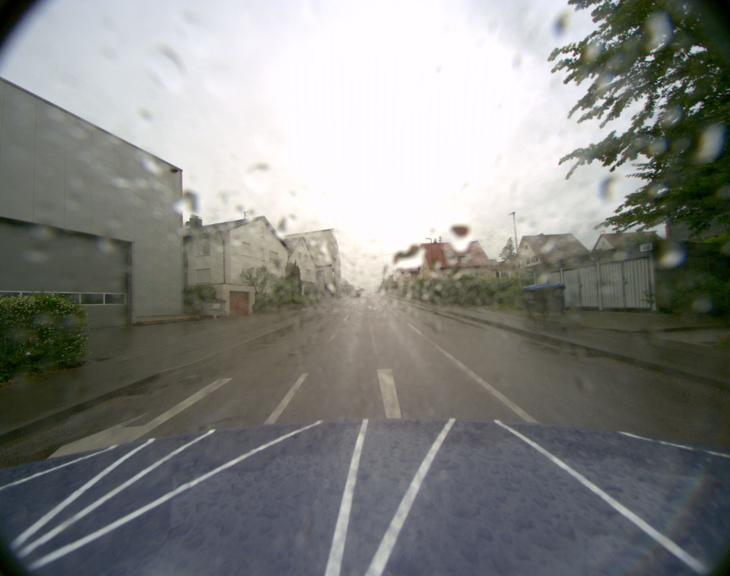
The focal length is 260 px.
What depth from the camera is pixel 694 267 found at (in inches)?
317

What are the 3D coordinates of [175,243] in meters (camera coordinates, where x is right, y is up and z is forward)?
(-13.24, 3.30, 17.80)

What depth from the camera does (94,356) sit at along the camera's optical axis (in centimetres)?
715

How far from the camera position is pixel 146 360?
6.67 metres

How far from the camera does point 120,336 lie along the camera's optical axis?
1096cm

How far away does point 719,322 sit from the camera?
22.3ft

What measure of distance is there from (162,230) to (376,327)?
52.8 ft

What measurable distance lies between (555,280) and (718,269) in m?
4.48

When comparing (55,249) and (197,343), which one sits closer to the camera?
(197,343)

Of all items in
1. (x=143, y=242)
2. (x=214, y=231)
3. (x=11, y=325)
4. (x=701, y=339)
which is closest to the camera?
(x=11, y=325)

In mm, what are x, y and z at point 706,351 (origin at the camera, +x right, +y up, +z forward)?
(6945, -1247, 5239)

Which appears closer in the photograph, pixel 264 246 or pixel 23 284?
pixel 23 284

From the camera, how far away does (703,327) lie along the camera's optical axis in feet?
22.4

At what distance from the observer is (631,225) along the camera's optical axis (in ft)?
23.0

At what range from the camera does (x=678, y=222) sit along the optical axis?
700cm

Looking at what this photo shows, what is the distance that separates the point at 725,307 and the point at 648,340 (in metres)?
2.40

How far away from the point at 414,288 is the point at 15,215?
30.2 meters

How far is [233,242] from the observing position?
2511 cm

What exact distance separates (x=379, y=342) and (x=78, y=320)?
7.28 metres

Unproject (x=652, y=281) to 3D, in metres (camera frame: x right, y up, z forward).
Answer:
(8.93, 0.30, 8.01)

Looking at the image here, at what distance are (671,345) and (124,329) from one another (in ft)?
71.0

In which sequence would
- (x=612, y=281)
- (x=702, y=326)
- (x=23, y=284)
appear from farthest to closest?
(x=23, y=284), (x=612, y=281), (x=702, y=326)

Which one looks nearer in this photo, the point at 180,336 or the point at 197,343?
the point at 197,343
